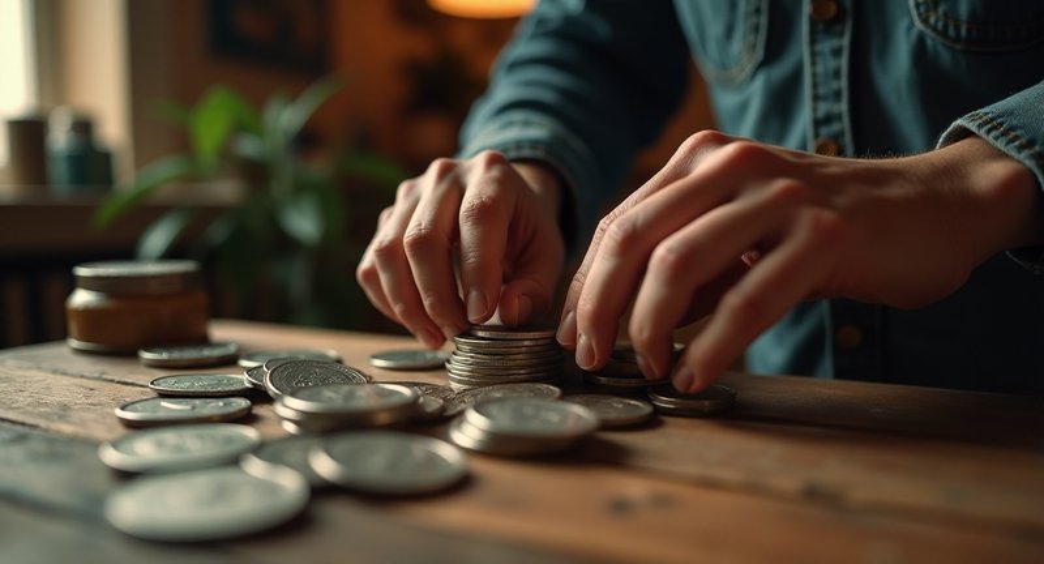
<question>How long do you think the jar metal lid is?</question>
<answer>5.0cm</answer>
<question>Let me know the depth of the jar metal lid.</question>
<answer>48.9cm</answer>
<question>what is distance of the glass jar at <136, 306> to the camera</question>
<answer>48.8cm</answer>
